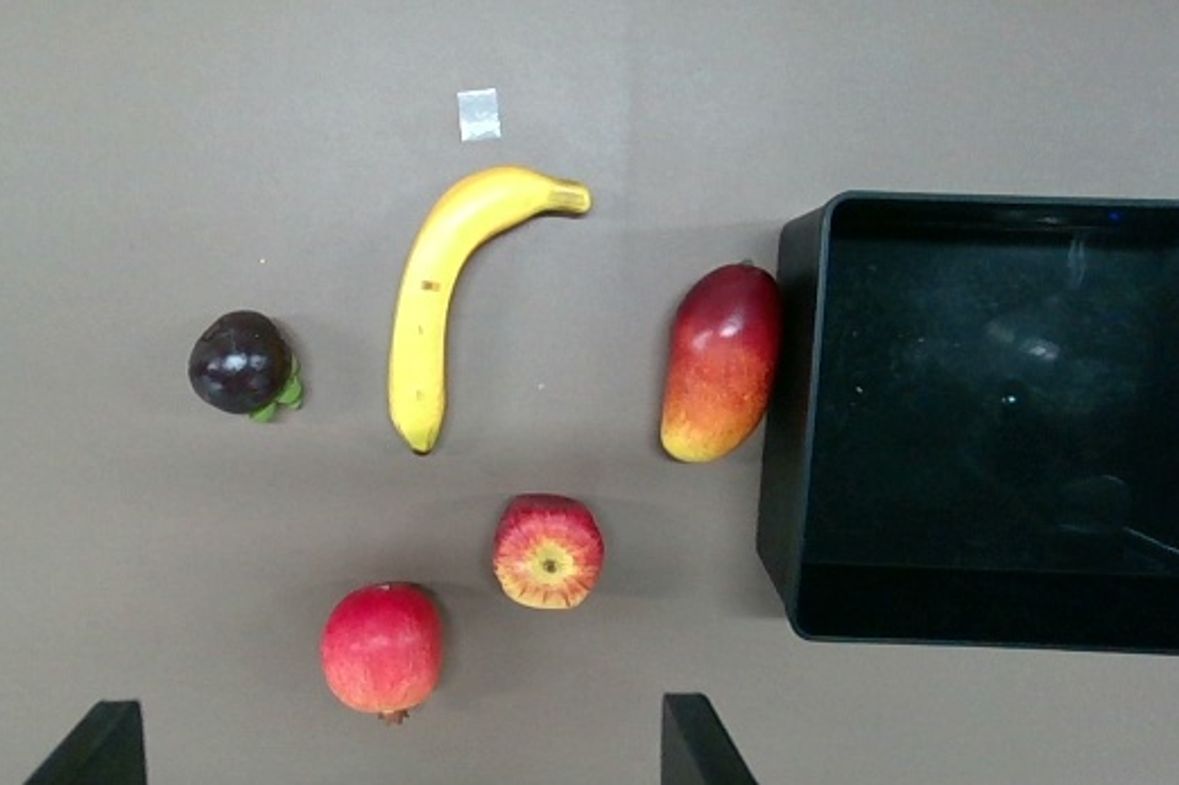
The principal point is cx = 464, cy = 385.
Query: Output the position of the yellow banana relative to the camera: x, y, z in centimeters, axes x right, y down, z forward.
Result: (-1.5, -5.0, 51.8)
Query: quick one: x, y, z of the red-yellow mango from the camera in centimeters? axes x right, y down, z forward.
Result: (14.6, -1.3, 49.8)
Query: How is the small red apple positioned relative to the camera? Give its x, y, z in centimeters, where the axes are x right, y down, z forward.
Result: (5.0, 9.7, 51.5)
